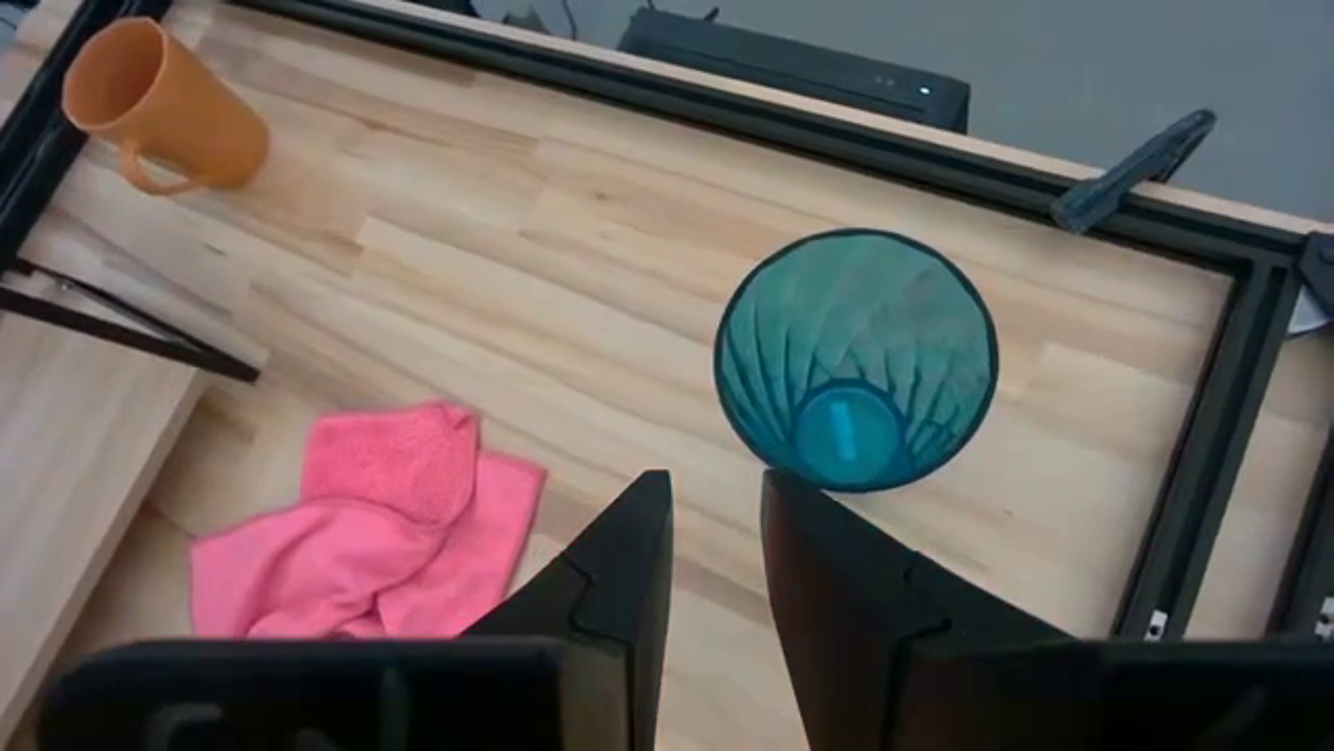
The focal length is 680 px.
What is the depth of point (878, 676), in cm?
6.7
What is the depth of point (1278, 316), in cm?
31.9
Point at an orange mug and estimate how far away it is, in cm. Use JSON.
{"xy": [151, 101], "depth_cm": 44.3}
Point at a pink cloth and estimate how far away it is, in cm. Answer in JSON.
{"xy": [386, 560], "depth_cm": 39.8}
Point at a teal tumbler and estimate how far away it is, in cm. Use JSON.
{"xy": [855, 347], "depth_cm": 33.4}
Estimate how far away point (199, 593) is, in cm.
44.3
